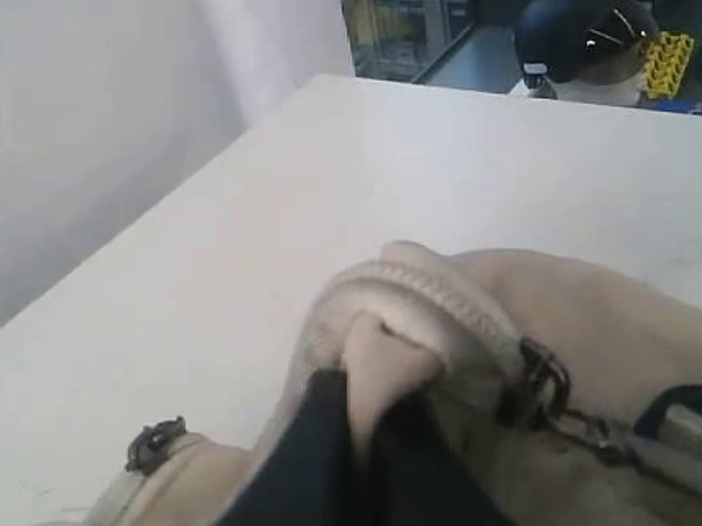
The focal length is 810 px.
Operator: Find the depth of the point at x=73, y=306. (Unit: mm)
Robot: about 540 mm
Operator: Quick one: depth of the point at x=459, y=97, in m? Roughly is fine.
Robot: about 0.68 m
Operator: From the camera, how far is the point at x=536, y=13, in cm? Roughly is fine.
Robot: about 153 cm
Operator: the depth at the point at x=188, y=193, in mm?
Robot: about 635 mm
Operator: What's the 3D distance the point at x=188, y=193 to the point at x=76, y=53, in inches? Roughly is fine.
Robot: about 5 in
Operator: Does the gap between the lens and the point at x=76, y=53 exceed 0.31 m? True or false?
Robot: true
